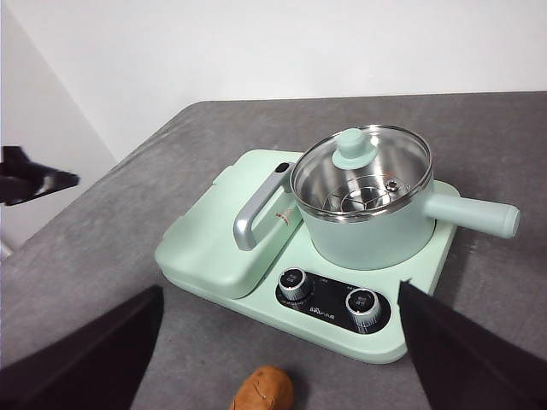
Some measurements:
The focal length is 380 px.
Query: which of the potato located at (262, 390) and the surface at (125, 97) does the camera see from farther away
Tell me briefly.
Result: The surface at (125, 97) is the farther one.
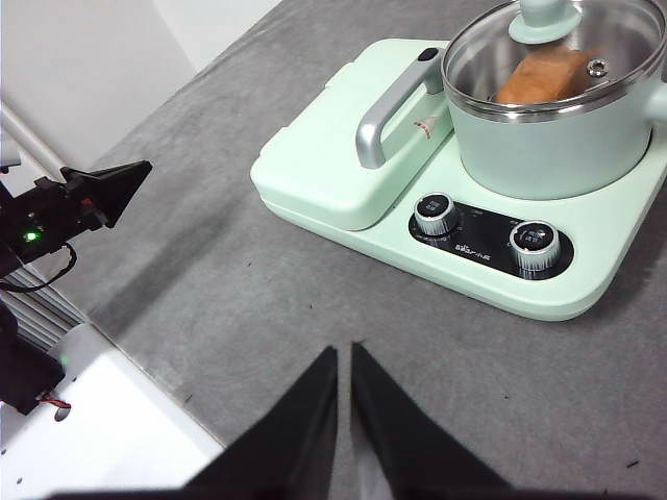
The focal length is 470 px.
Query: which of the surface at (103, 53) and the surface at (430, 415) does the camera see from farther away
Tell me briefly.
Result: The surface at (103, 53) is the farther one.
